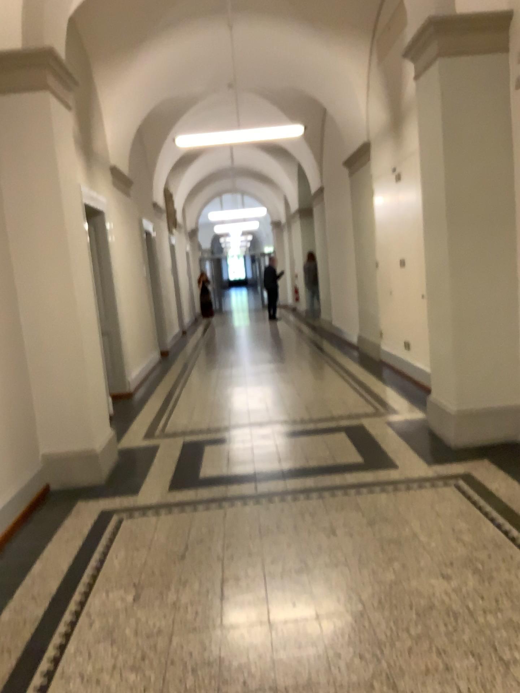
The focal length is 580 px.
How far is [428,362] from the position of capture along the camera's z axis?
4.93m

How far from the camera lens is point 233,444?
478 cm

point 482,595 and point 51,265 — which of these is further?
point 51,265

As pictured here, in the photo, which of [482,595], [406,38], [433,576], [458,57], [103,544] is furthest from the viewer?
[406,38]

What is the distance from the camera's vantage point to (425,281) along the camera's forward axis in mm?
4637

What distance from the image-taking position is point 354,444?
183 inches

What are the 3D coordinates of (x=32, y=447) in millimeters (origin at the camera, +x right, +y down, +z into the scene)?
(-1584, 709, 4047)

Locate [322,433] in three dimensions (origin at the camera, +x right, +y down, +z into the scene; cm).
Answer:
(51, 75, 491)

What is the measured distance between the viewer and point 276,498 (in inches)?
146

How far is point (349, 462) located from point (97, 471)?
1.86 metres

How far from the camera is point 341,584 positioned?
2629mm

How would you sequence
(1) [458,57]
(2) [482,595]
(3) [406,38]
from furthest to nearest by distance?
(3) [406,38] → (1) [458,57] → (2) [482,595]

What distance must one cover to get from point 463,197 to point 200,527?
2884 mm

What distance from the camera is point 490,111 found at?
4.11 m

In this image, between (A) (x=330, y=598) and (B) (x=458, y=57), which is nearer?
(A) (x=330, y=598)

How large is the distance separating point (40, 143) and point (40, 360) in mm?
1486

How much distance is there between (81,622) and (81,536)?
91 cm

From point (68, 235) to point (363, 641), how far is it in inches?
125

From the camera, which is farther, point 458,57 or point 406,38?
point 406,38

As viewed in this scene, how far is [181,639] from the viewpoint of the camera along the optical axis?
234cm

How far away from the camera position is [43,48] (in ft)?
12.8

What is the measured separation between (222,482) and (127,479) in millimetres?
759

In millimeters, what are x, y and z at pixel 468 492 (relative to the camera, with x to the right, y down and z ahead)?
(1251, 894, 3521)
